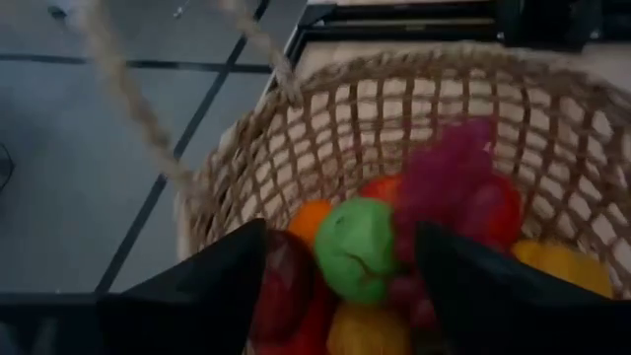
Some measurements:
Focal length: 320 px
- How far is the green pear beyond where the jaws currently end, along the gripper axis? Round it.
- 9 centimetres
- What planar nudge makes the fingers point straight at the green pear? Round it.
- 1 centimetre to the right, then 6 centimetres down
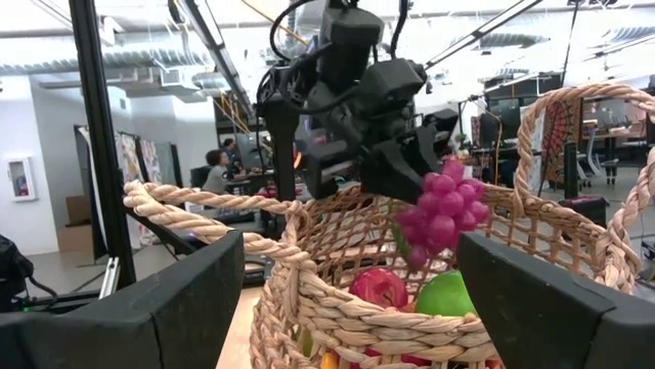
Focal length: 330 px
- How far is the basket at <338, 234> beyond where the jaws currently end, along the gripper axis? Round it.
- 26 centimetres
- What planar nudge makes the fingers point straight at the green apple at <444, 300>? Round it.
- 9 centimetres to the right, then 14 centimetres down
